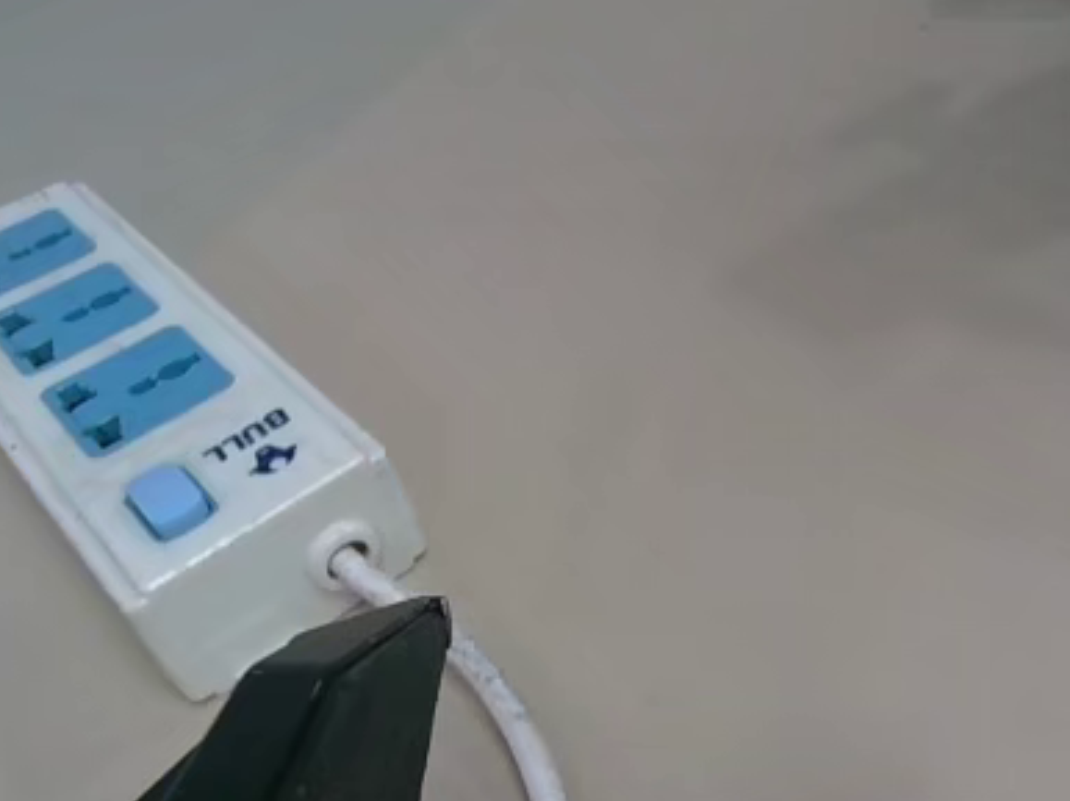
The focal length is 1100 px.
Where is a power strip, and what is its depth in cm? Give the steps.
Pixel: (200, 475)
Opposite edges: (38, 493), (255, 335)
Size in pixels = sqrt((255 - 38)^2 + (493 - 335)^2) = 268 px
Real size: about 5.5 cm
Depth = focal length * real size / size in pixels = 1100 * 5.5 / 268 = 22.6 cm
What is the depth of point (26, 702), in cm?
21.9
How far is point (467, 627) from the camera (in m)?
0.223
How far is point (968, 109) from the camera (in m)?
0.343
